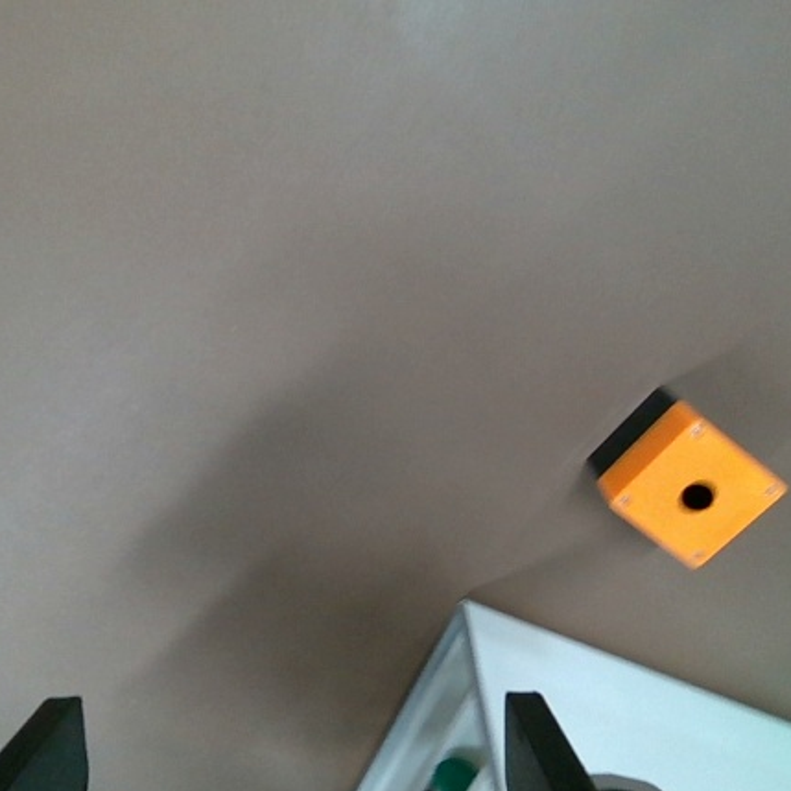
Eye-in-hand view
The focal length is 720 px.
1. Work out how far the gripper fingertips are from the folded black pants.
I don't see any folded black pants in this image.
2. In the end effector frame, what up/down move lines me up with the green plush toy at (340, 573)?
I'd need a view that shows the green plush toy, and this one doesn't.
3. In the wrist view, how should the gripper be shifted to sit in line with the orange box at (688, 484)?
Right by 224 mm, up by 5 mm.
